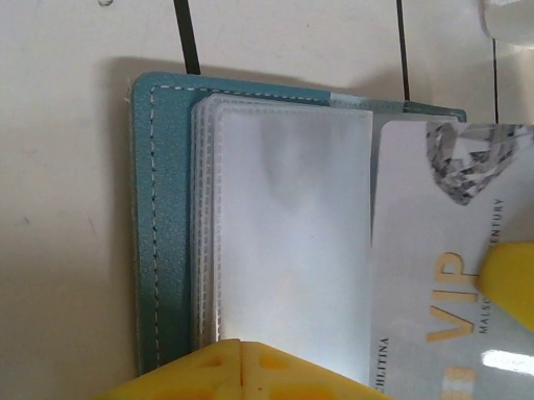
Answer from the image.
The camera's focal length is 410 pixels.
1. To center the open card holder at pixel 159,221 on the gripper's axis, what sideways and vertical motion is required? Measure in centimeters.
To center the open card holder at pixel 159,221 on the tool axis, the gripper moves 1.6 cm to the left and 3.3 cm up.
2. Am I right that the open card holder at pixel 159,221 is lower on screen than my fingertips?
No.
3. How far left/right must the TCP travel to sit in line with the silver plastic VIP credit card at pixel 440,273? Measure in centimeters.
In the left-right direction, the silver plastic VIP credit card at pixel 440,273 is displaced from the claw by 6.0 cm to the right.
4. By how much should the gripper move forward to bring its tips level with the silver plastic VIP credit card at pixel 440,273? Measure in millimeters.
The along-axis distance from the fingertips to the silver plastic VIP credit card at pixel 440,273 works out to 30 mm.
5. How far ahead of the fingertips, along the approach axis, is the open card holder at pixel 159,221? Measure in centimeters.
Counting only the direction the gripper points, the open card holder at pixel 159,221 is ahead of the jaw tips by 0.6 cm.
